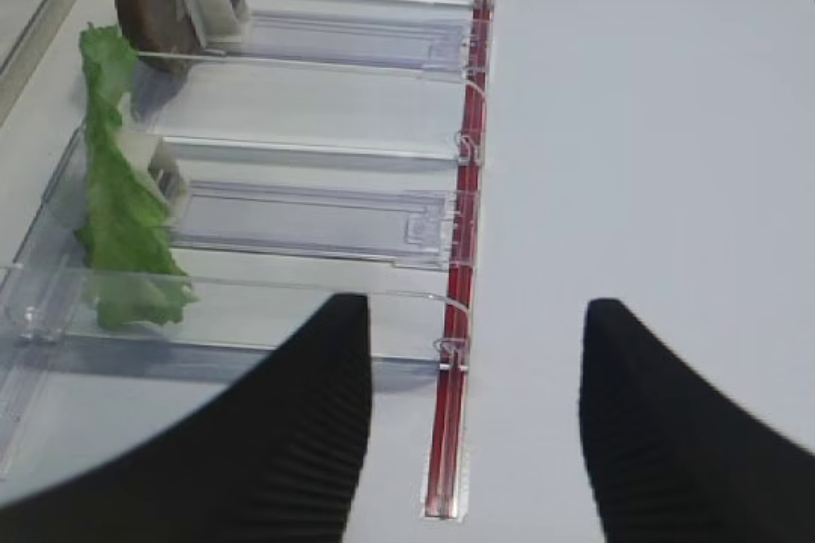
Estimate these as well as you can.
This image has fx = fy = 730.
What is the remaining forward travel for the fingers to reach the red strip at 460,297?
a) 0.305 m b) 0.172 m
b
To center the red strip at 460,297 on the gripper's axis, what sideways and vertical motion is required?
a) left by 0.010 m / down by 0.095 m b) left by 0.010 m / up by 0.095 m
a
